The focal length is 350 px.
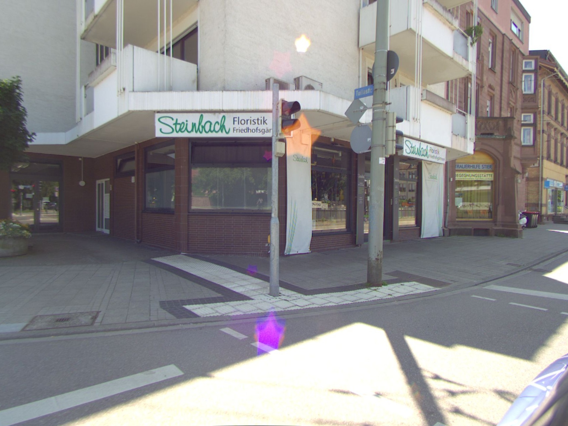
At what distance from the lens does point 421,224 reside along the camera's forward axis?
15.0 m

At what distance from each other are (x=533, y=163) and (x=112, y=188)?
32924 mm

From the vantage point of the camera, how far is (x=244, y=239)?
940 cm

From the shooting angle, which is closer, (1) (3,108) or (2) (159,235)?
(1) (3,108)

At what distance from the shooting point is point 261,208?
9294 millimetres

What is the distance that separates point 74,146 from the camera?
40.3ft

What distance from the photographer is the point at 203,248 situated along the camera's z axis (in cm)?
943

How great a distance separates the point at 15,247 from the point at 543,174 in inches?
1415

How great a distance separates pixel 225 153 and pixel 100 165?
725 cm

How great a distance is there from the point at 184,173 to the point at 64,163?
8.16 m

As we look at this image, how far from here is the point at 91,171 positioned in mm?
14861

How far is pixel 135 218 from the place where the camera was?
37.2 ft

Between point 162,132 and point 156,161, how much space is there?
9.83m

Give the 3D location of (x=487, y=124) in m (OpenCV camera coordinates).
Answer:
(9.62, -4.04, 17.46)

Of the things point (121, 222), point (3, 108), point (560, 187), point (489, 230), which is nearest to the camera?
point (3, 108)

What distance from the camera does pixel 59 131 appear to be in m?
14.0

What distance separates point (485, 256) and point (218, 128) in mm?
8479

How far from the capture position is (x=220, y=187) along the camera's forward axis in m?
9.56

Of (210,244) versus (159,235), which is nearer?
(210,244)

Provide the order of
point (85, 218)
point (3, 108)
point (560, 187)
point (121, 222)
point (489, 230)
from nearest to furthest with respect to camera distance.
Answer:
point (3, 108) → point (121, 222) → point (85, 218) → point (489, 230) → point (560, 187)

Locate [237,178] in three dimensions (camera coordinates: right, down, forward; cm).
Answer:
(-128, -90, 957)

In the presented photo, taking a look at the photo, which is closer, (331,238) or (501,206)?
(331,238)

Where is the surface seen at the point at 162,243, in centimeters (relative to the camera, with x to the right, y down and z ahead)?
(-366, 88, 1033)
